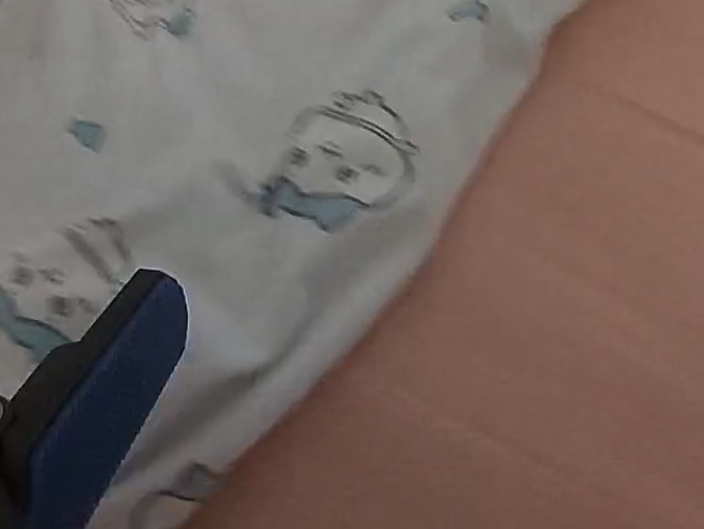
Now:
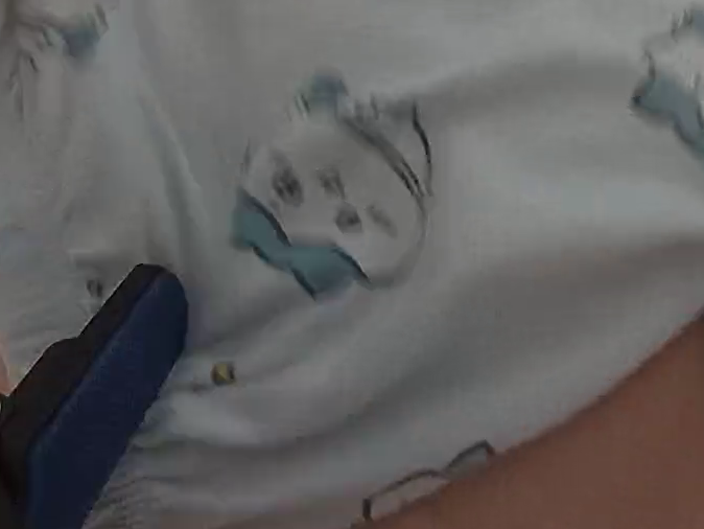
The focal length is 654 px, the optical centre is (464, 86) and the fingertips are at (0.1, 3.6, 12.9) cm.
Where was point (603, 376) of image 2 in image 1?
[285, 401]
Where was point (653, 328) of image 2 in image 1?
[317, 357]
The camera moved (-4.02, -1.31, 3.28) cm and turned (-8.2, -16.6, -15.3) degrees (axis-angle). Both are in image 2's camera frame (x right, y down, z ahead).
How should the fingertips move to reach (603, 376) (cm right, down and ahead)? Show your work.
Same point in image 1: (285, 401)
Lens distortion: too large to triangulate
Depth ≈ 11.2 cm
Right of the camera ≈ 2.6 cm
Down from the camera ≈ 5.4 cm
Offset = (right, down, depth) - fingertips = (2.6, 5.4, 11.2) - (0.1, 3.6, 12.9) = (2.5, 1.8, -1.7) cm
Is that point where the fingertips would close? maybe
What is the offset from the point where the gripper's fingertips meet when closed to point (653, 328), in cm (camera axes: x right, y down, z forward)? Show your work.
Same point in image 1: (317, 357)
Lens distortion: too large to triangulate
Depth ≈ 11.6 cm
Right of the camera ≈ 3.6 cm
Down from the camera ≈ 4.7 cm
Offset = (right, down, depth) - fingertips = (3.6, 4.7, 11.6) - (0.1, 3.6, 12.9) = (3.5, 1.1, -1.3) cm
Is that point where the fingertips would close? maybe
